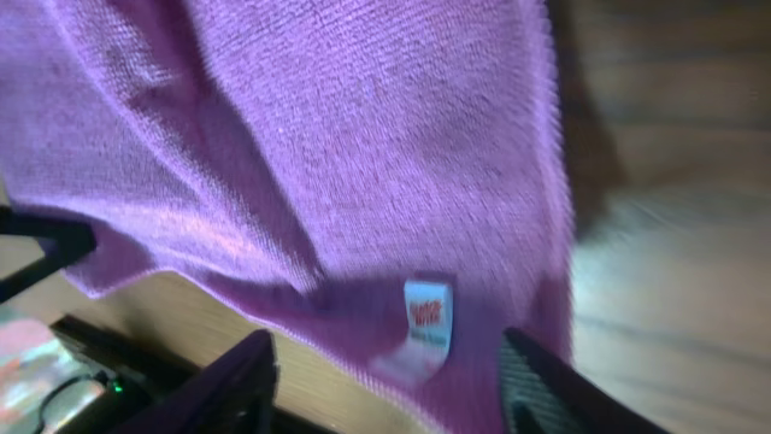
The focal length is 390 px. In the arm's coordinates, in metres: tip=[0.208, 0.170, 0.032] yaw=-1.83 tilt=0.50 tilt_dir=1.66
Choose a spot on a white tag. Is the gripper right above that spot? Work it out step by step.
White tag: at (407, 365)
Spot straight below the gripper: (441, 261)
Gap right in the image ≈ -0.004 m
Gap up in the image ≈ -0.037 m
Image right, in the arm's axes = (cos(yaw), sin(yaw)) = (cos(-1.83), sin(-1.83)) = (-0.256, -0.967)
Image up, in the arm's axes = (-sin(yaw), cos(yaw)) = (0.967, -0.256)
Move = gap right × image right + gap up × image up = -0.004 × (-0.256, -0.967) + (-0.037) × (0.967, -0.256) = (-0.035, 0.013) m
Target = tip + move = (0.208, 0.170) + (-0.035, 0.013) = (0.173, 0.183) m
Length of the move = √((-0.035)² + 0.013²) = 0.037 m
Lined up (within 0.02 m)? 0.037 ≥ 0.02, so no
